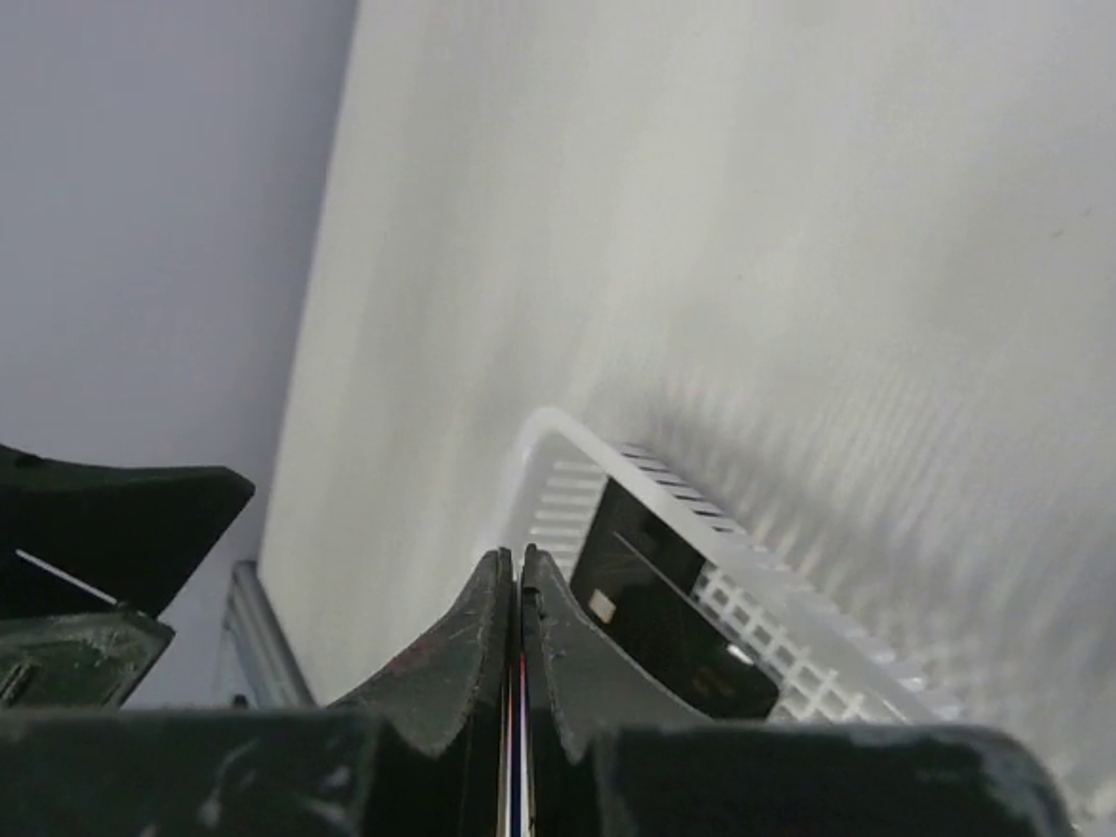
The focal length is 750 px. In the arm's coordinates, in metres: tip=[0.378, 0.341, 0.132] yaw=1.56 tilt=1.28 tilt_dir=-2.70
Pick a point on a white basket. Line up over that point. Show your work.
White basket: at (826, 687)
Where the gripper would land: (755, 571)
Offset right in the picture ≈ -0.008 m, after correcting for the viewing angle (in raw pixels, the point is right of the landing spot)
Offset up in the picture ≈ -0.032 m
Picture right, in the arm's axes = (cos(yaw), sin(yaw)) = (cos(1.56), sin(1.56)) = (0.011, 1.000)
Picture up, in the arm's axes = (-sin(yaw), cos(yaw)) = (-1.000, 0.011)
Move = offset right * picture right + offset up * picture up = -0.008 * (0.011, 1.000) + (-0.032) * (-1.000, 0.011) = (0.032, -0.008) m
Target = tip + move = (0.378, 0.341) + (0.032, -0.008) = (0.410, 0.333) m
Distance to move = sqrt(0.032^2 + (-0.008)^2) = 0.033 m
Already lined up (within 0.02 m)? 0.033 >= 0.02, so no
